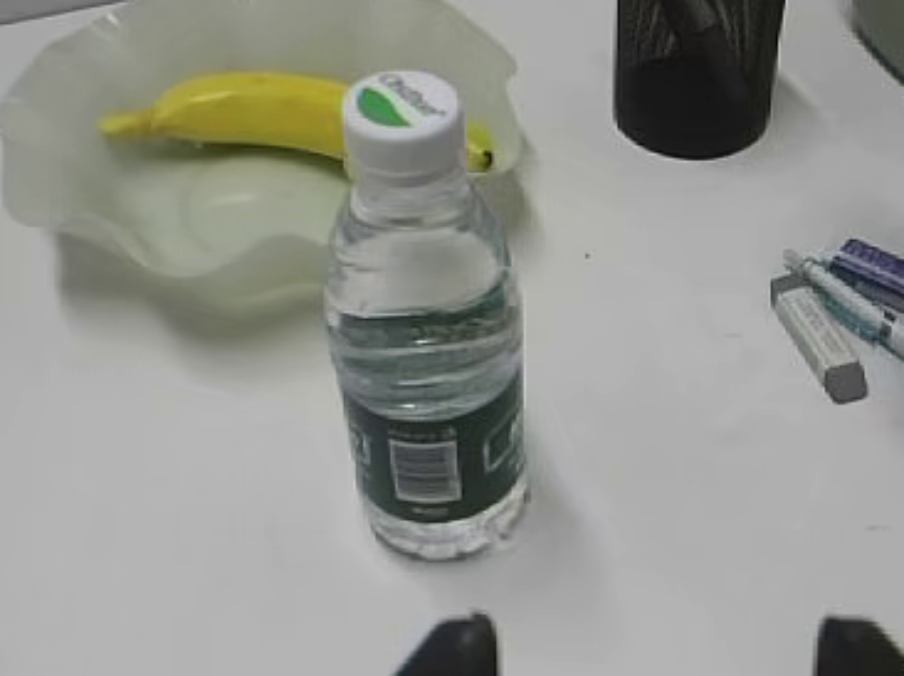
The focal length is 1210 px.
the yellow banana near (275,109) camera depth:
543 mm.
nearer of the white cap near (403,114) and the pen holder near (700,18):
The white cap.
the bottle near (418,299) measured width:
55 mm.
